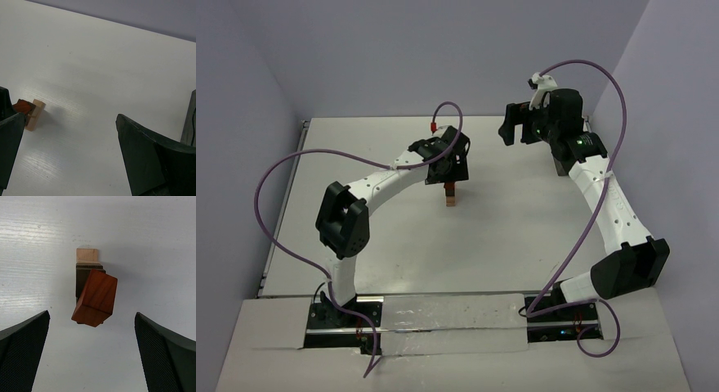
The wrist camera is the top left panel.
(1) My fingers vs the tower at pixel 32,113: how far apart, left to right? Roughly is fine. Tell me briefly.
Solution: Just about 11 centimeters left.
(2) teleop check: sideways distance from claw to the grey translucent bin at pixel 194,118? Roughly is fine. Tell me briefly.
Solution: For the grey translucent bin at pixel 194,118: 29 centimeters right.
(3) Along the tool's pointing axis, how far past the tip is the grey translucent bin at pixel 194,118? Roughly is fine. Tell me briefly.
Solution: Close to 12 centimeters.
